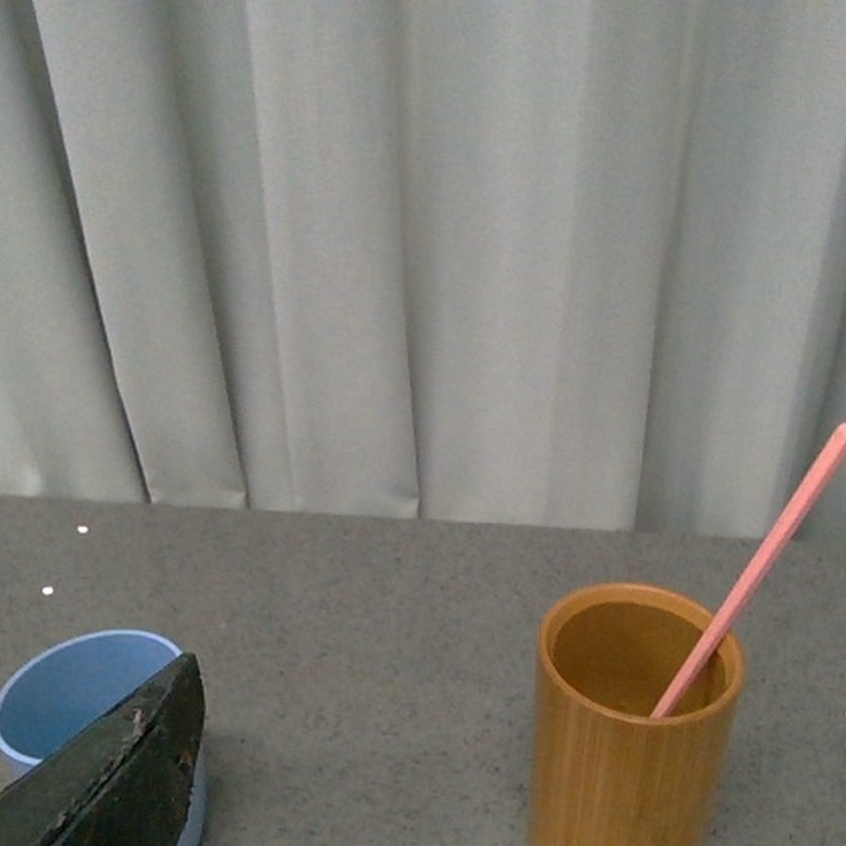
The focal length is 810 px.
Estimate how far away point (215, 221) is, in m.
0.561
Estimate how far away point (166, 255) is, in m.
0.539
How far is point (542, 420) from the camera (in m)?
0.584
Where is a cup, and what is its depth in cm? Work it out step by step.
Position in the image: (622, 778)
Opposite edges: (535, 747), (723, 756)
Apparent size = sqrt((723 - 535)**2 + (756 - 747)**2) = 188 px
Real size ~ 7.5 cm
Distance = focal length * real size / apparent size = 810 * 7.5 / 188 = 32.3 cm
